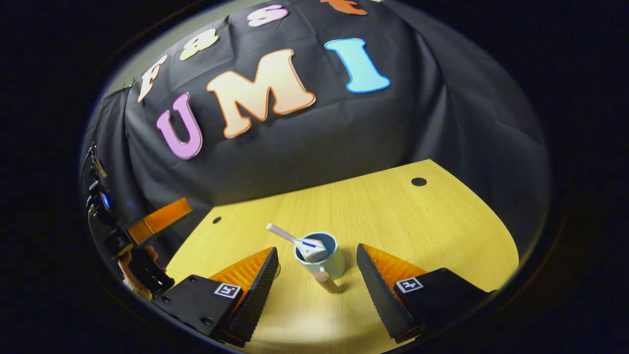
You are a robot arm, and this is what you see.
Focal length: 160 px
Seen from the camera, the surface at (371,162) lies at a depth of 55.9 cm.
The surface at (397,263) lies at roughly 9.7 cm from the camera.
Depth comparison of the surface at (251,81) and the surface at (335,229): the farther is the surface at (251,81).
In camera coordinates, the surface at (375,135) has a depth of 52.1 cm.
In the real scene, the surface at (397,263) and the surface at (371,162) are separated by 50.8 cm, point to point.
The image puts the surface at (276,211) at a depth of 51.6 cm.
The estimated depth of the surface at (386,161) from the camera is 55.8 cm.
